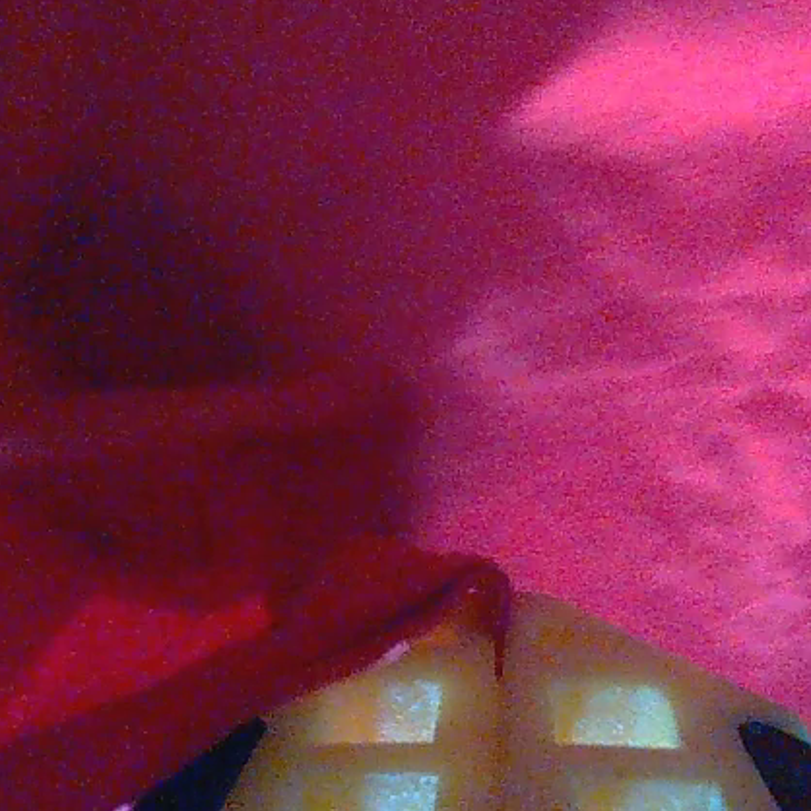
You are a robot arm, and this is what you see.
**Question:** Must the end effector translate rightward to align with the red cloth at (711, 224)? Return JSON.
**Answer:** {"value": true}

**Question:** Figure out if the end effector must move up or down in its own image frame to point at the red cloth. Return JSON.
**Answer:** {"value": "up"}

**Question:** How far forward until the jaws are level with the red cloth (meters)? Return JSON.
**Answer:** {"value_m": 0.039}

